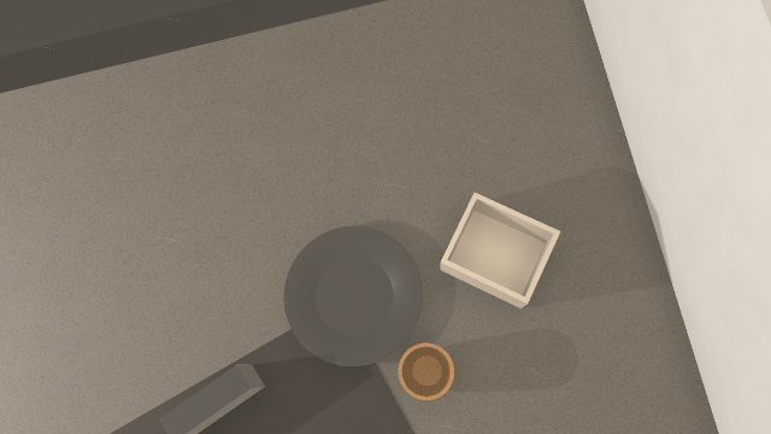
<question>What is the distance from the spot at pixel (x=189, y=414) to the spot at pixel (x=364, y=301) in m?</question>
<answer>0.257 m.</answer>
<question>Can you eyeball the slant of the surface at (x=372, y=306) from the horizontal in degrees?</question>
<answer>0°.</answer>
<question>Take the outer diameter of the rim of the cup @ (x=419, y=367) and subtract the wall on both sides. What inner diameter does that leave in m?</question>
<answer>0.059 m.</answer>
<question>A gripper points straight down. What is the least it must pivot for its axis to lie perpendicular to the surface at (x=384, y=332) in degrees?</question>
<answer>21°.</answer>
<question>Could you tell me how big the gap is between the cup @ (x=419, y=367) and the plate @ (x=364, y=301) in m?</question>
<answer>0.015 m.</answer>
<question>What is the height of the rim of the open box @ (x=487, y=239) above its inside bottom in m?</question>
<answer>0.067 m.</answer>
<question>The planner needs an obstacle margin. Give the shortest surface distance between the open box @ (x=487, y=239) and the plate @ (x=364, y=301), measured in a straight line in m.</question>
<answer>0.028 m.</answer>
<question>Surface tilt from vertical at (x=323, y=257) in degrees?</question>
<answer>69°.</answer>
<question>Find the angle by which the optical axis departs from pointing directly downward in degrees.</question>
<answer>13°.</answer>
